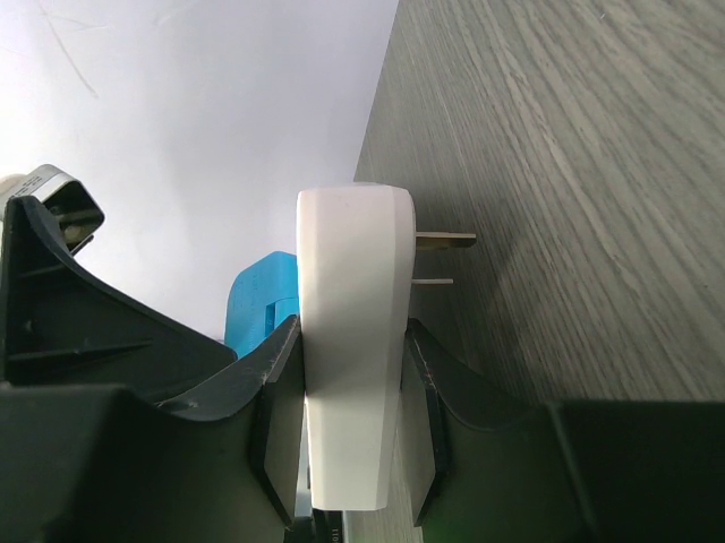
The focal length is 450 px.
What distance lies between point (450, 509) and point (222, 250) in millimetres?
481

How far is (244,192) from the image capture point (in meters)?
0.444

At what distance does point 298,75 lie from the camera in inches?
13.56

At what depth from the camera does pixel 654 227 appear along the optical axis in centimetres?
7.4

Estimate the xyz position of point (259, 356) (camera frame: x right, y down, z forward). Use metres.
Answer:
(-0.024, 0.019, 0.100)

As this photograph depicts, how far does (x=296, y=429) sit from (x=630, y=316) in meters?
0.084

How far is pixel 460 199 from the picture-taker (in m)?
0.152

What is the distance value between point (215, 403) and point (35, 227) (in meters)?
0.158

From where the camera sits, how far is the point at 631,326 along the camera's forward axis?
3.04 inches

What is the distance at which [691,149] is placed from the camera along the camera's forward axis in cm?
6.8

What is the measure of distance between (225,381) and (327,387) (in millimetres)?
54

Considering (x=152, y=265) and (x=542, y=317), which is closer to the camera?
(x=542, y=317)

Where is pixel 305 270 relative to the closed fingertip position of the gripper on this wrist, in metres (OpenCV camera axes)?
(-0.013, -0.018, -0.032)

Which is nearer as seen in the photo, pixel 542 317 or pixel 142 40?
pixel 542 317

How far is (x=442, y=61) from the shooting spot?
7.00 inches

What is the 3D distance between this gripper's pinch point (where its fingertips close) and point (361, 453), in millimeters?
45

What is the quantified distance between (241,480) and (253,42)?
328 millimetres

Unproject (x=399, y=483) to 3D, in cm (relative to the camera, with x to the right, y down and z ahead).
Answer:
(1.6, 9.5, 19.8)

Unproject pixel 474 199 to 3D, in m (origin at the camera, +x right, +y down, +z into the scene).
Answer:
(0.035, -0.023, 0.142)

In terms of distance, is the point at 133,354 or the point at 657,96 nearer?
the point at 657,96

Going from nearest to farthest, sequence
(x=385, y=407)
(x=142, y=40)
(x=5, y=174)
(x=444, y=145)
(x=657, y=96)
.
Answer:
(x=657, y=96) < (x=385, y=407) < (x=444, y=145) < (x=142, y=40) < (x=5, y=174)

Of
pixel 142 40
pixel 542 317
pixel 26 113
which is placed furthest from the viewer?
pixel 26 113

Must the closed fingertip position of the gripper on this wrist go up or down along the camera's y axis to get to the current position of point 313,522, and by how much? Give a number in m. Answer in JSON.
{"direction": "down", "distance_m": 0.167}

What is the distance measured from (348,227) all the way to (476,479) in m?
0.071

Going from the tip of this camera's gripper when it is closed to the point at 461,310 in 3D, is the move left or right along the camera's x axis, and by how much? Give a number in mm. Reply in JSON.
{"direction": "right", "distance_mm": 35}

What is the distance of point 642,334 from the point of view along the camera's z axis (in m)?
0.075

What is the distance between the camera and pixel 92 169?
40.4 cm
